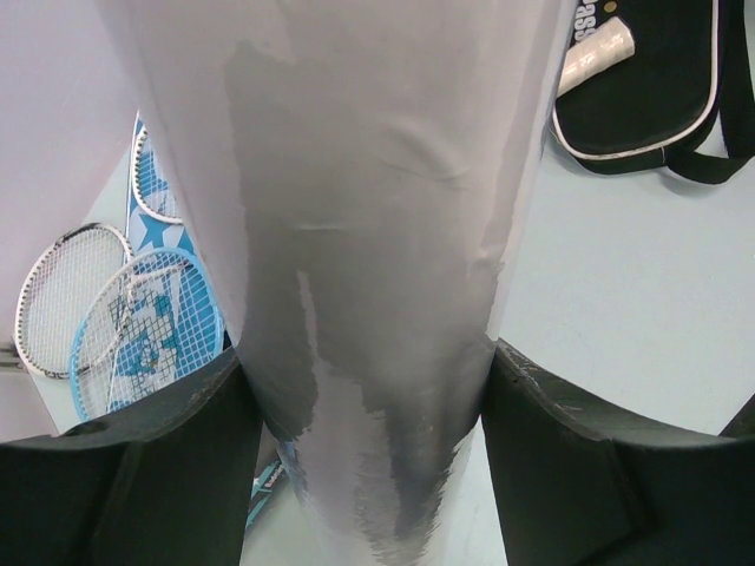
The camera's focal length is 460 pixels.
- Sorting objects by depth in ascending order, with depth measured from the camera, which comes first, the white racket handle at 609,46 or the white tube at 349,144?
- The white tube.
- After mirroring the image horizontally, which of the two has the larger x coordinate, the white racket handle at 609,46 or the white tube at 349,144?
- The white tube.
- Counting the white tube at 349,144 and the white racket handle at 609,46, how many lie further left in the image than the white racket handle at 609,46: none or one?
- One.
- The black cover at 651,97 sits toward which compass direction, west or east, if this photo was taken with the camera level and looking south?
- West.
- Towing the white racket handle at 609,46 and the white tube at 349,144 away from the lens together, is the white tube at 349,144 the trailing one?
- Yes.
